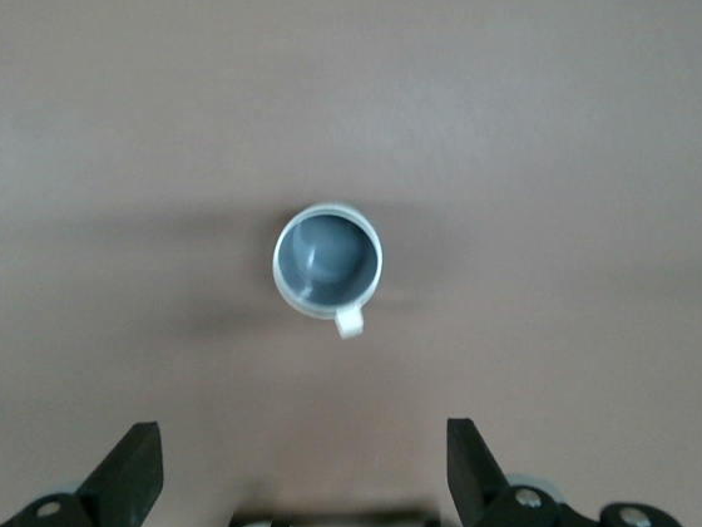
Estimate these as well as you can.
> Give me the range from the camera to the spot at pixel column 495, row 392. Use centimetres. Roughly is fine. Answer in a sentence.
Relative to the camera, the spot at pixel column 495, row 392 sits at a depth of 49 centimetres.
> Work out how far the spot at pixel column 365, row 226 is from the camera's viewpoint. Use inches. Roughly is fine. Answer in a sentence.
From the viewpoint of this photo, the spot at pixel column 365, row 226 is 16 inches away.
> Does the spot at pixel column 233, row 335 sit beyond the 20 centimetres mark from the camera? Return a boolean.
True
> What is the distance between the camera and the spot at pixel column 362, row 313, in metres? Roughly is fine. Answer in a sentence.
The z-distance from the camera to the spot at pixel column 362, row 313 is 0.47 metres.
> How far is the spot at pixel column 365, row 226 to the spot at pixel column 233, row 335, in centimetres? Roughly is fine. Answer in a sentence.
The Euclidean distance from the spot at pixel column 365, row 226 to the spot at pixel column 233, row 335 measures 17 centimetres.
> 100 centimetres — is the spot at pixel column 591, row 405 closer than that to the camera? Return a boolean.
True
